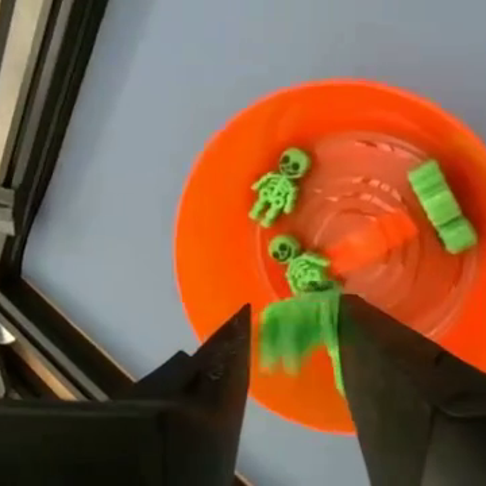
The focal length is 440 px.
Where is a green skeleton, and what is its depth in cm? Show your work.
Location: (276, 188)
Opposite edges: (253, 219), (309, 158)
Size in the image = sqrt((309 - 253)**2 + (219 - 158)**2) = 83 px
True size ~ 3.3 cm
Depth = focal length * true size / size in the image = 440 * 3.3 / 83 = 17.5 cm
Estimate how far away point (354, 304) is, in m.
0.102
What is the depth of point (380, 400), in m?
0.078
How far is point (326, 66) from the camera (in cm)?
17.4
